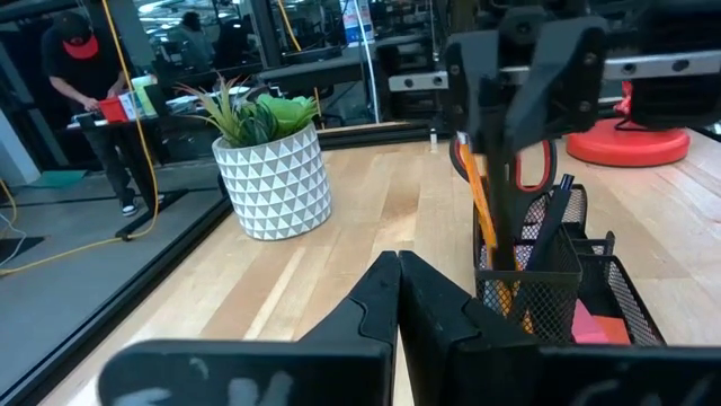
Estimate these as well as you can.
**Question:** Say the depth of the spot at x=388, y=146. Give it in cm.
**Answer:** Around 73 centimetres

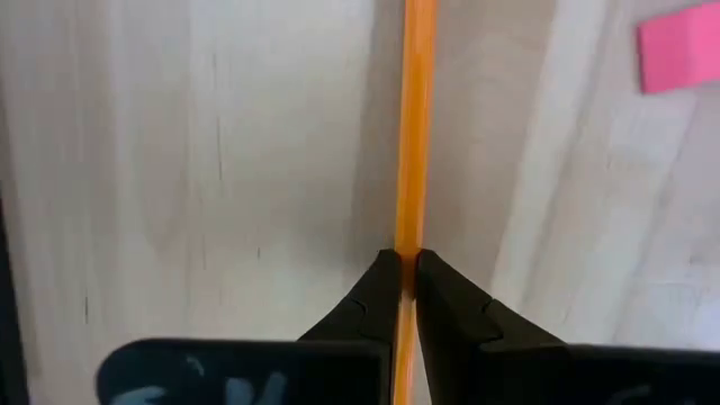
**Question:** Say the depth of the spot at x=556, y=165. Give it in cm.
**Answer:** Around 10 centimetres

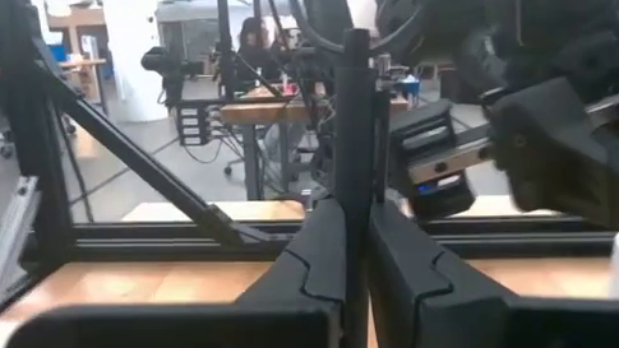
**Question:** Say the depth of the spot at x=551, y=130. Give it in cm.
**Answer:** Around 16 centimetres

